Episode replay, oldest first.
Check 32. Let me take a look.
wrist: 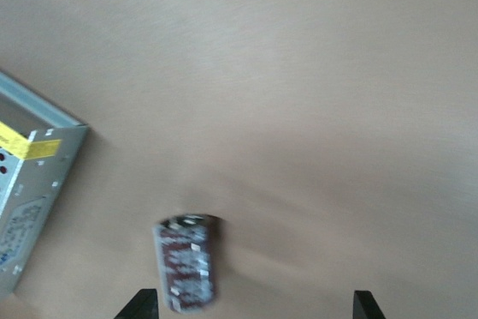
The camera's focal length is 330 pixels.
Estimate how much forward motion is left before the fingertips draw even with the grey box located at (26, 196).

1.2 cm

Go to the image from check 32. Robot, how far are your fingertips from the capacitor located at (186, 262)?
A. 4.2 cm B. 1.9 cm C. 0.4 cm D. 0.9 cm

A.

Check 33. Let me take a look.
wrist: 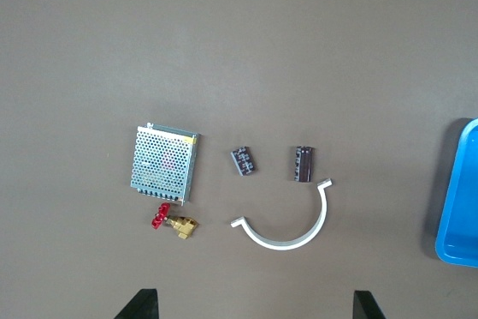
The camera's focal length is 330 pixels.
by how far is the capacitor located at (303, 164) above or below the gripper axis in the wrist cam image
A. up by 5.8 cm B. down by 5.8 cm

A.

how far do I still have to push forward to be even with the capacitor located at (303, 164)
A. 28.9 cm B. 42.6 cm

B.

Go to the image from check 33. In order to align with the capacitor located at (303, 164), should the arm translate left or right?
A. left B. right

B.

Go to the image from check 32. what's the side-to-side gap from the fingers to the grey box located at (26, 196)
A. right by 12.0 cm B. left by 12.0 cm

B.

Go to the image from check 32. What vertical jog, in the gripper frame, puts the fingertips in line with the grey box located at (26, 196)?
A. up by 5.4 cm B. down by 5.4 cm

A.

